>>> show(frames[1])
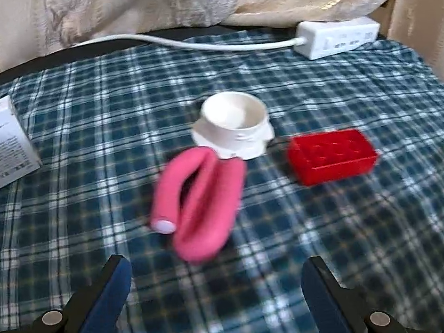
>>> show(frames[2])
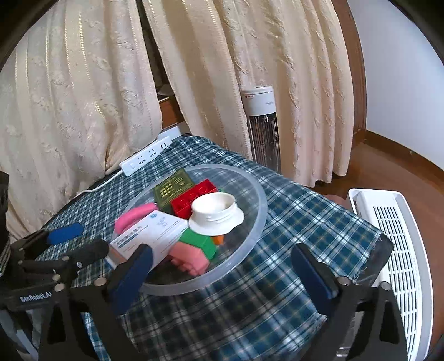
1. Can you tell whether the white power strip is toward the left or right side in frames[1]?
right
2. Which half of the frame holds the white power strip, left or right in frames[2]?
left
